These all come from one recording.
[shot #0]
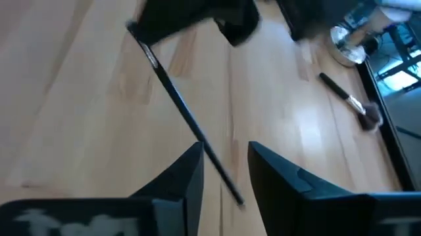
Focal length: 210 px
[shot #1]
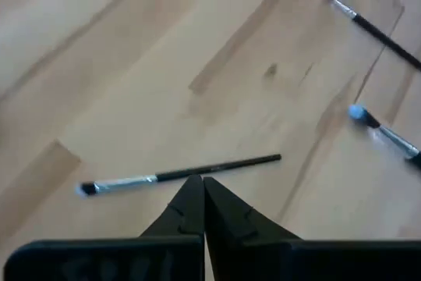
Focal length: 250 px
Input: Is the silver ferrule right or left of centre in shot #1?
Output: left
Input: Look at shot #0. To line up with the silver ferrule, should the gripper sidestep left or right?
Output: right
